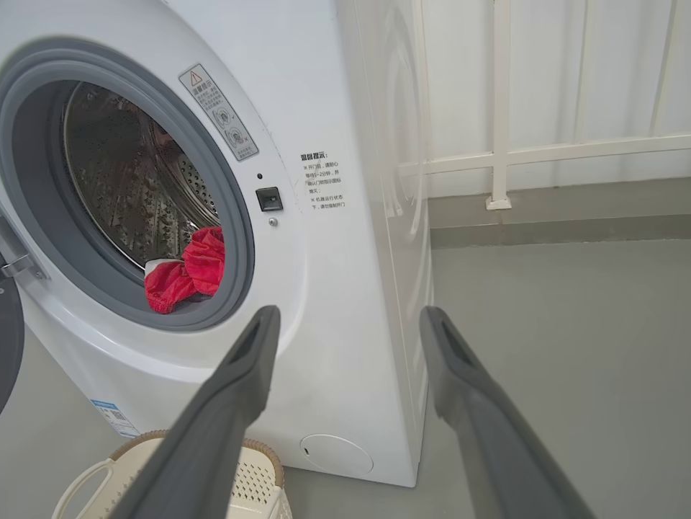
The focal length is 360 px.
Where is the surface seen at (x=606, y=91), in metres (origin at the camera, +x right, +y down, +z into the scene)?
(0.655, -0.420, 0.880)

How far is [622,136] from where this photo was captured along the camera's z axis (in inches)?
36.25

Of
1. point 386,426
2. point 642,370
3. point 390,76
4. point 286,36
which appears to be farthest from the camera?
point 642,370

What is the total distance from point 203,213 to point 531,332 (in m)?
0.706

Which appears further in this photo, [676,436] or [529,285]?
[529,285]

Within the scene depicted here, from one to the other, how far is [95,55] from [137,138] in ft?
1.279

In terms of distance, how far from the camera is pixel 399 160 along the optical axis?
1.280 feet

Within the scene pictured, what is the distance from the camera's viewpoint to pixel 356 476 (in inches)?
19.30

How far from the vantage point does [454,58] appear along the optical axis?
2.991 ft

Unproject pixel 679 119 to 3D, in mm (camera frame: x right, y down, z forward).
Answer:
(832, -349, 861)

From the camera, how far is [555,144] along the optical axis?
3.210 feet

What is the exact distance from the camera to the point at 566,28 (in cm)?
84.3

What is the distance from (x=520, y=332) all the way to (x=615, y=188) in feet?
2.177

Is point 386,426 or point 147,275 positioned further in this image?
point 147,275

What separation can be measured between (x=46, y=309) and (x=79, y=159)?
214mm

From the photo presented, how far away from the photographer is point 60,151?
0.428 metres

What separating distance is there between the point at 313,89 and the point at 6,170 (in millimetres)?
384

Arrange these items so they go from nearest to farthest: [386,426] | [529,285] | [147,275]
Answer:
1. [386,426]
2. [147,275]
3. [529,285]

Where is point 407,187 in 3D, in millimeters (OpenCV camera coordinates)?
(76, -88, 440)

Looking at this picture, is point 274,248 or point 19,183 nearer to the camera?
point 274,248

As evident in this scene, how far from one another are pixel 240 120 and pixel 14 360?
1.489 ft

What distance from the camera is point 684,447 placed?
0.471m

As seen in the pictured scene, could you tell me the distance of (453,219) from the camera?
105.3cm
